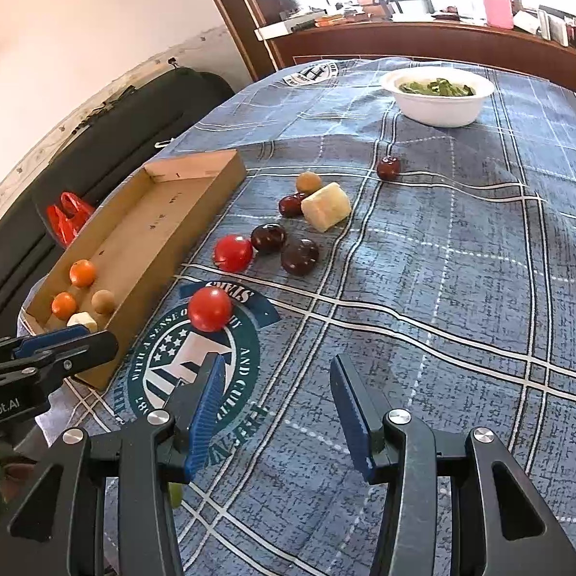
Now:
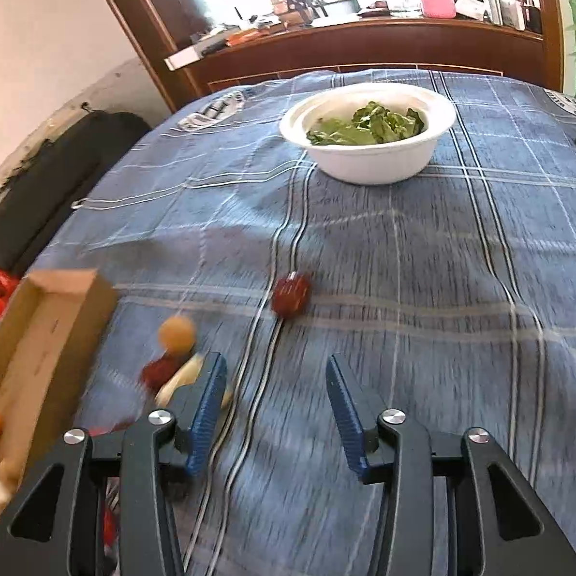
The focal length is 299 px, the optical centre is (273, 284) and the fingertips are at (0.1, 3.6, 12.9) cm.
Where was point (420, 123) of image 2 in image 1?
[471, 93]
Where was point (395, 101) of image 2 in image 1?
[457, 80]
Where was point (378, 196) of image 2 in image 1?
[442, 131]
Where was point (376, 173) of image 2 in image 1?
[440, 118]
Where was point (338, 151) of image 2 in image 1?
[418, 98]
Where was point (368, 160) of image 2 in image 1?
[437, 107]
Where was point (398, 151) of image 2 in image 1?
[456, 103]
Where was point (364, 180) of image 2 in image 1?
[432, 122]
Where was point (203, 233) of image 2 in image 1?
[322, 138]
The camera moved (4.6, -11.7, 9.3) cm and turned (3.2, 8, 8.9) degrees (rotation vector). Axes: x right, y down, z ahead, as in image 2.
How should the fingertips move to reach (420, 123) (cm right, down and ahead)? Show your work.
Same point in image 1: (471, 93)
Lens distortion: too large to triangulate
Depth ≈ 20.3 cm
Right of the camera ≈ 12.3 cm
Down from the camera ≈ -13.6 cm
From the fingertips = (right, down, depth) - fingertips = (12.3, -13.6, 20.3) - (0.1, 3.6, 12.9) = (12.2, -17.2, 7.4) cm
Would the fingertips close on that exact spot? no
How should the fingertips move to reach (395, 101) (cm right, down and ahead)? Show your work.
Same point in image 1: (457, 80)
Lens distortion: too large to triangulate
Depth ≈ 22.8 cm
Right of the camera ≈ 11.6 cm
Down from the camera ≈ -17.4 cm
From the fingertips = (right, down, depth) - fingertips = (11.6, -17.4, 22.8) - (0.1, 3.6, 12.9) = (11.5, -21.0, 9.9) cm
Would the fingertips close on that exact spot? no
